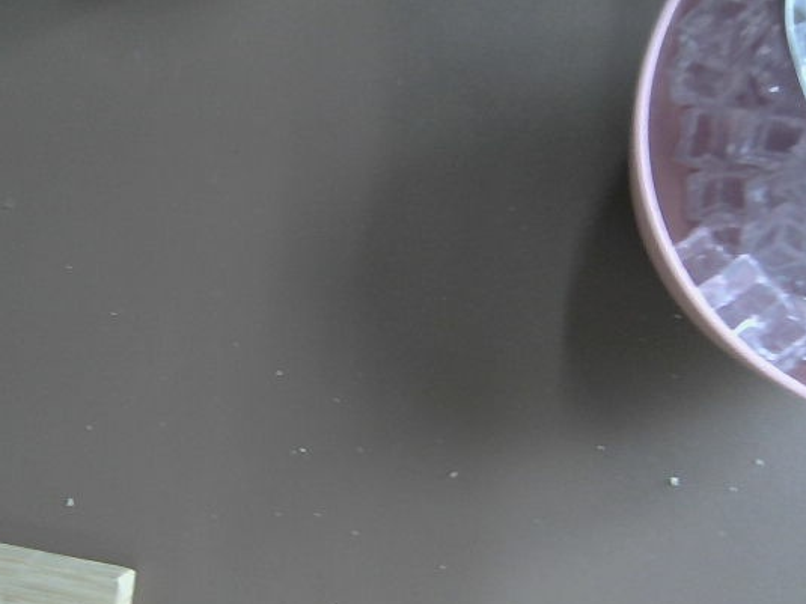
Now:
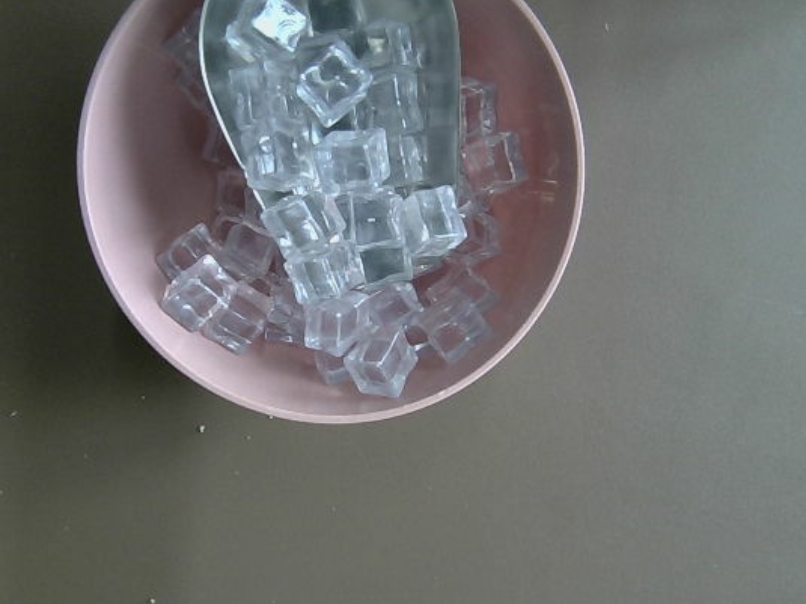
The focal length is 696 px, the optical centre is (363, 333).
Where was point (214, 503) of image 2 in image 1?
[700, 573]
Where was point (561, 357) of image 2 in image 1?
out of view
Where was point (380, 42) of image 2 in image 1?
out of view
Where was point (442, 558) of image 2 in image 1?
out of view
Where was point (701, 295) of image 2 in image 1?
out of view
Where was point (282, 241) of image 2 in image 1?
out of view
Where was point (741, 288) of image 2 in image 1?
out of view
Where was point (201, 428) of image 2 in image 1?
[673, 480]
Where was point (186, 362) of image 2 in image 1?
[777, 373]
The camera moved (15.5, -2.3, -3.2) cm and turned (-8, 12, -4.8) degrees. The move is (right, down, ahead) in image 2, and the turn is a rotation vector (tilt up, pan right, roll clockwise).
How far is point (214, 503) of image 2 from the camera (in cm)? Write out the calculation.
Same point in image 1: (700, 573)
Lens distortion: small
Without the rotation = (700, 573) rotated by (8, -12, 4.8) degrees = (511, 474)
Shift in x = 511 - 214 = 297 px
Pixels from centre = 511 - 363 = 148 px
Depth = (focal length * move right - pixels from centre * move ahead) / shift = (696 * 15.5 - 148 * (-3.2)) / 297 = (10788 - (-473.6)) / 297 = 11261.6 / 297 = 37.9 cm
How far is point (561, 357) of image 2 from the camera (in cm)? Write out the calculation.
Same point in image 1: out of view, so can't triangulate
Depth by eye ≈ 38.6 cm
